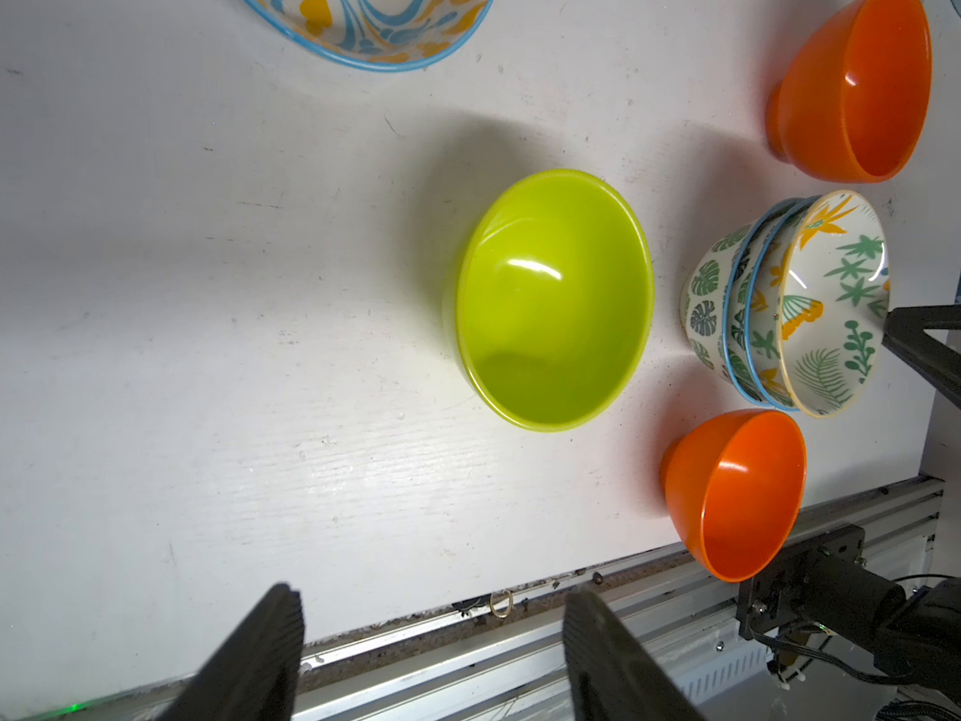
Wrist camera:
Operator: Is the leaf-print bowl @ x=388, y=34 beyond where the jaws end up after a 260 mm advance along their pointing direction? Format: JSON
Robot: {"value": false}
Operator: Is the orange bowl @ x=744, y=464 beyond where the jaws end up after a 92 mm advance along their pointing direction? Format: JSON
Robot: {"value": true}
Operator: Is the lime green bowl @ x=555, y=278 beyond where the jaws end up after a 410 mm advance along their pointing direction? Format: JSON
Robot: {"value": false}
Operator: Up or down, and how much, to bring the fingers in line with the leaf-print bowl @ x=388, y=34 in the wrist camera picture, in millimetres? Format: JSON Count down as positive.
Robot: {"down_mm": -126}
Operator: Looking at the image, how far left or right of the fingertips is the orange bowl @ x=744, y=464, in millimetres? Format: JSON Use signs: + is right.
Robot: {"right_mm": 231}
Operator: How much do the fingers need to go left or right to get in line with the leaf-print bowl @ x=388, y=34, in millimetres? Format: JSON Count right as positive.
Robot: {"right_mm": -22}
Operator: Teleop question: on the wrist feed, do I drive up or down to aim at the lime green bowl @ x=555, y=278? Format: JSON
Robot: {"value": "up"}
